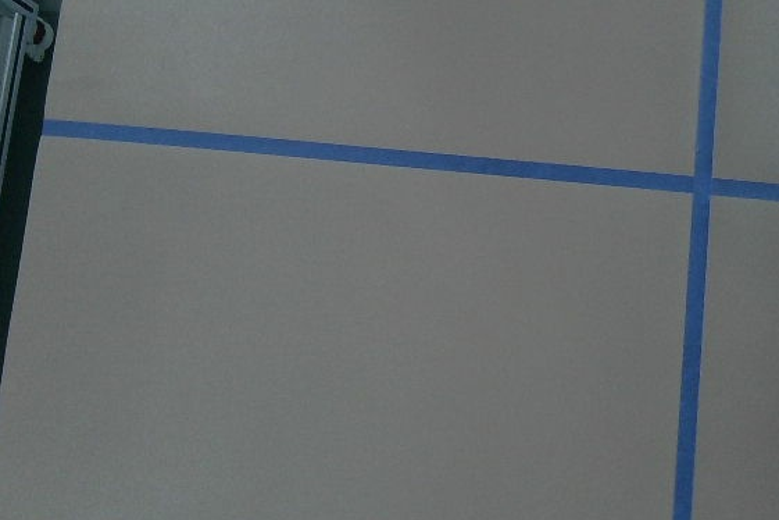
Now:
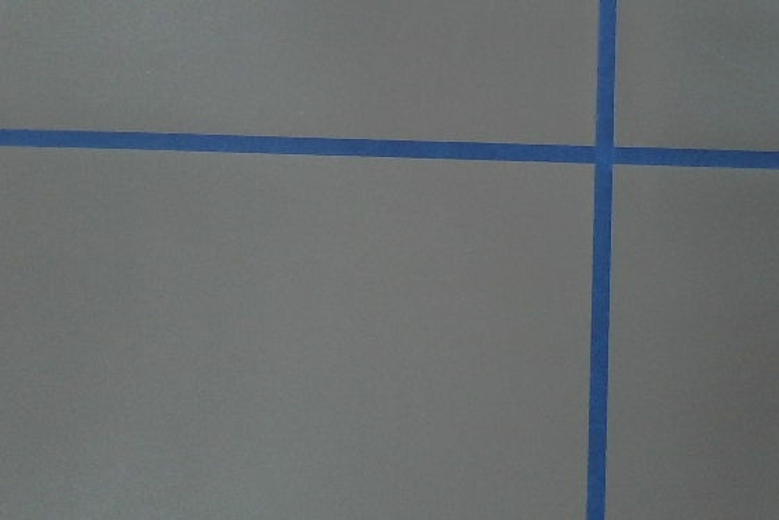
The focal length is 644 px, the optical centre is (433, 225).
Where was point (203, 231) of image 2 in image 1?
[302, 236]
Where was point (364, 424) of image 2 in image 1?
[451, 438]
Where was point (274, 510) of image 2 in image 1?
out of view
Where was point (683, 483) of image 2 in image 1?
[769, 516]
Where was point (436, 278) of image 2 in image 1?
[531, 296]
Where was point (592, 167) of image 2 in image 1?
[690, 196]
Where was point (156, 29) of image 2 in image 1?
[268, 38]
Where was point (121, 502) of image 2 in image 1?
[201, 502]
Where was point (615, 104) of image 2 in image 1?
[715, 137]
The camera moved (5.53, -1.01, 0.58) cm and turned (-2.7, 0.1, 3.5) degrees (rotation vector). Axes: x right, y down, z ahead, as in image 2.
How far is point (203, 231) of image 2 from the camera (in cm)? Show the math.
Match in image 1: (302, 236)
Lens distortion: small
With the camera's turn undone = (302, 236) rotated by (2.7, -0.1, -3.5) degrees = (301, 214)
Parallax in x = 301 − 203 = 98 px
Pixels from centre = 301 − 433 = -132 px
Depth = (focal length × move right − pixels from centre × move ahead) / parallax = (644 × 5.53 − (-132) × 0.58) / 98 = (3561.32 − (-76.56)) / 98 = 3637.88 / 98 = 37.1 cm
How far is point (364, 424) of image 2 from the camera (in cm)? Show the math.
Match in image 1: (451, 438)
Lens distortion: small
With the camera's turn undone = (451, 438) rotated by (2.7, -0.1, -3.5) degrees = (461, 403)
Parallax in x = 461 − 364 = 97 px
Pixels from centre = 461 − 433 = 28 px
Depth = (focal length × move right − pixels from centre × move ahead) / parallax = (644 × 5.53 − 28 × 0.58) / 97 = (3561.32 − 16.24) / 97 = 3545.08 / 97 = 36.5 cm
